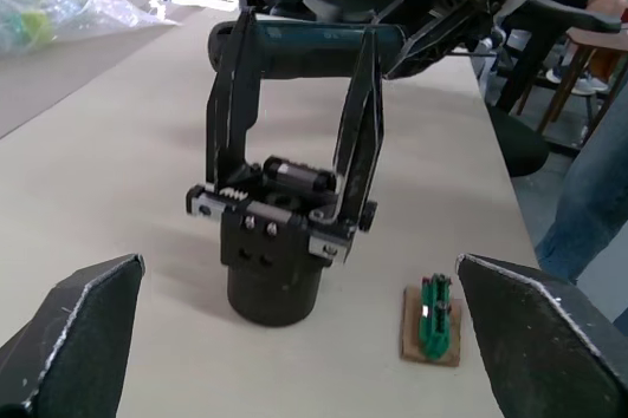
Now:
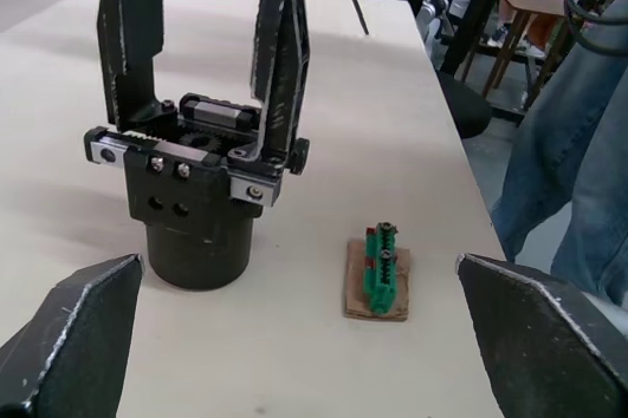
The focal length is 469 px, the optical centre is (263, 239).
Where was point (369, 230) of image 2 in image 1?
[425, 280]
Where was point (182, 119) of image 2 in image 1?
[267, 179]
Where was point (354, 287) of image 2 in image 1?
[410, 333]
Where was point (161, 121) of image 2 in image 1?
[250, 182]
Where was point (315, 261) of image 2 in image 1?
[375, 306]
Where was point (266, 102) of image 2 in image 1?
[346, 177]
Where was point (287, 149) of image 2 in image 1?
[360, 214]
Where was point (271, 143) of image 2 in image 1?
[346, 208]
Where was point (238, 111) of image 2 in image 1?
[315, 175]
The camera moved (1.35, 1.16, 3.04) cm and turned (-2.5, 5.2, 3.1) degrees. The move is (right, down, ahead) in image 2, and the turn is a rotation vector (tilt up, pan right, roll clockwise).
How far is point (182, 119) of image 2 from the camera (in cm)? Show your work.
In image 1: (267, 179)
Lens distortion: small
Without the rotation = (267, 179) rotated by (2.5, -5.2, -3.1) degrees = (220, 159)
Shift in y = 159 − 119 = 40 px
Pixels from centre = 159 − 239 = -80 px
Depth = (focal length × move down − pixels from centre × move ahead) ÷ shift = (469 × 1.16 − (-80) × 3.04) ÷ 40 = (544.04 − (-243.2)) ÷ 40 = 787.24 ÷ 40 = 19.7 cm
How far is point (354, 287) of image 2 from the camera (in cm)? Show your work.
In image 1: (410, 333)
Lens distortion: small
Without the rotation = (410, 333) rotated by (2.5, -5.2, -3.1) degrees = (368, 303)
Shift in y = 303 − 287 = 16 px
Pixels from centre = 303 − 239 = 64 px
Depth = (focal length × move down − pixels from centre × move ahead) ÷ shift = (469 × 1.16 − 64 × 3.04) ÷ 16 = (544.04 − 194.56) ÷ 16 = 349.48 ÷ 16 = 21.8 cm
